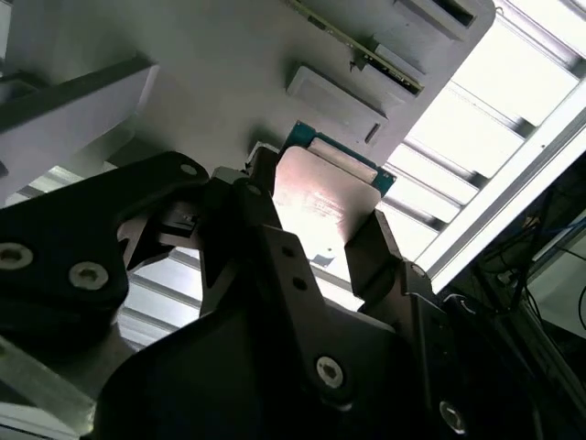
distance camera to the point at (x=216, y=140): 22.1 centimeters
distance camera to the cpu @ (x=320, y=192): 14.5 centimeters
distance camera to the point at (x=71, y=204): 7.8 centimeters
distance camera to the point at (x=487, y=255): 117.9 centimeters
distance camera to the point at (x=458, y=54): 19.1 centimeters
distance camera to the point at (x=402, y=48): 19.1 centimeters
